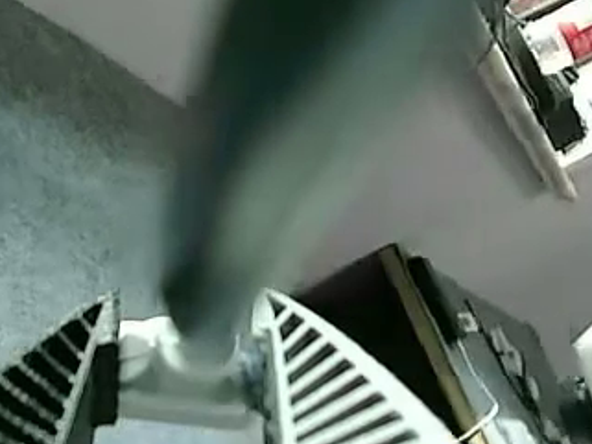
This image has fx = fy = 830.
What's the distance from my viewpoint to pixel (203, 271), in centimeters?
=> 11.6 centimeters
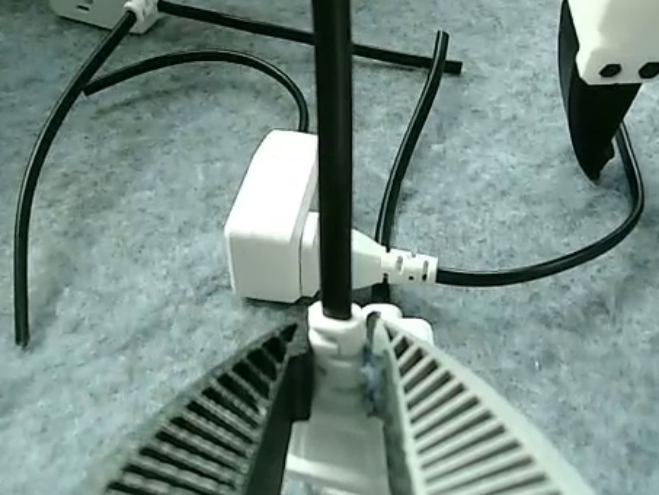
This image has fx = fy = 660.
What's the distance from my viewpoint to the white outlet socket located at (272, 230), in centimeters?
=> 17.5 centimeters
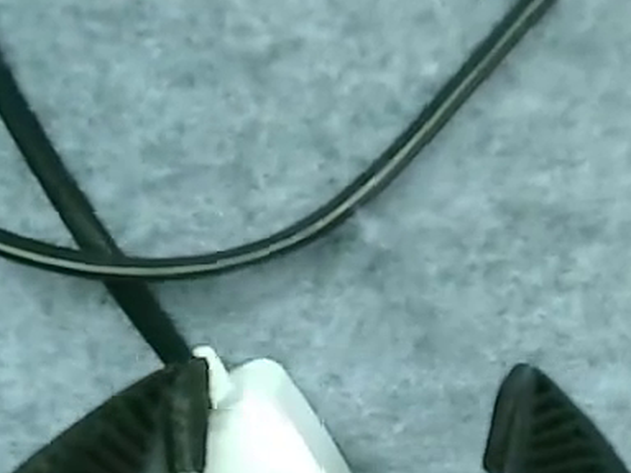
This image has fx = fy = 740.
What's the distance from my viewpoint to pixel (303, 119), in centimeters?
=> 11.2 centimeters
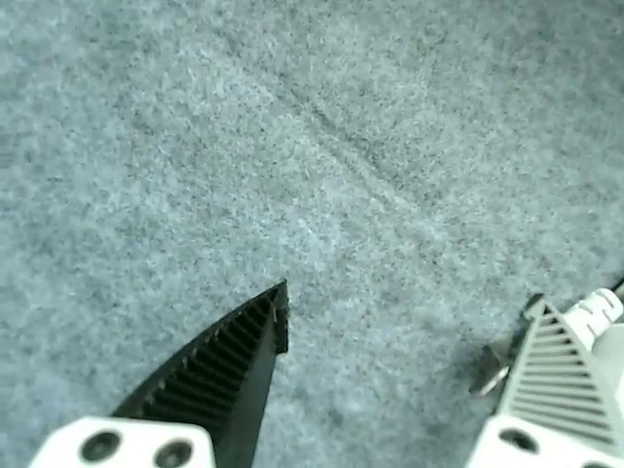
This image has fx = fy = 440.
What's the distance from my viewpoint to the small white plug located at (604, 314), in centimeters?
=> 12.9 centimeters
